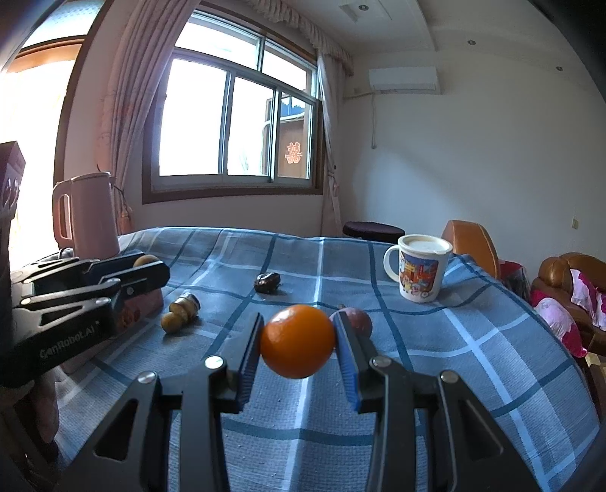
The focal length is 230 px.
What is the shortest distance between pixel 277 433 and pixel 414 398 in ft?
0.409

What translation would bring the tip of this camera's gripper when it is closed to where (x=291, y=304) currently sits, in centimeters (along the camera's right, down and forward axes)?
(-0.8, 3.0, 20.4)

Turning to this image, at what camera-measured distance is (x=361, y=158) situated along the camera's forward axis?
243.2 cm

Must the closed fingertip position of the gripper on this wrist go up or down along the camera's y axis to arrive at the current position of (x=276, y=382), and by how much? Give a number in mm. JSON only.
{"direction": "down", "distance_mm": 76}

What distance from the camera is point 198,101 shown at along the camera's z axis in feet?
4.024

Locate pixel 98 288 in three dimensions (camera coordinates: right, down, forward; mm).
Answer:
(-108, 16, 92)

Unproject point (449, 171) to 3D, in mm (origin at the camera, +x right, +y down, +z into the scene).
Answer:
(1559, -889, 1849)

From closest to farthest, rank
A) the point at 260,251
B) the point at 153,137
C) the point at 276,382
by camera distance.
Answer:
the point at 276,382, the point at 260,251, the point at 153,137

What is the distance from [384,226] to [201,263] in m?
2.063

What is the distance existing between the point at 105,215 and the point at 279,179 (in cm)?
177.1

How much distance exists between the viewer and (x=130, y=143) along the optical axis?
831 mm

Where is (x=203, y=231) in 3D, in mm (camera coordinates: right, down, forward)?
(-224, -66, 527)

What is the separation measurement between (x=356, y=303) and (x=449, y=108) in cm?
255.2

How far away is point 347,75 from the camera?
7.052 feet

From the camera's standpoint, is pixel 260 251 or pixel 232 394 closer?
pixel 232 394

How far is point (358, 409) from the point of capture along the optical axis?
65 mm

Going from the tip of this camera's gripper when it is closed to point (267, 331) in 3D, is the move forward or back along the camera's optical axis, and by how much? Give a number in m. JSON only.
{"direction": "back", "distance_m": 0.023}

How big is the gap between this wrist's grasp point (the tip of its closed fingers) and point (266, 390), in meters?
0.099

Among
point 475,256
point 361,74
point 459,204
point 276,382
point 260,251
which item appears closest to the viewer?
point 276,382

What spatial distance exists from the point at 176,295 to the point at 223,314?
0.104 metres

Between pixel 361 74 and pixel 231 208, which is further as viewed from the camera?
pixel 361 74

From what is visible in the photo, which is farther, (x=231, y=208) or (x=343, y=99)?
(x=343, y=99)

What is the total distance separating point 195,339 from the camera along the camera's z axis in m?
0.236

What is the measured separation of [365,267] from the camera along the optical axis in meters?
0.439

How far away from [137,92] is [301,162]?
71.78 inches

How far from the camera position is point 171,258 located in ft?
1.525

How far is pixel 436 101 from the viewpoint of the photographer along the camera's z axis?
1676 millimetres
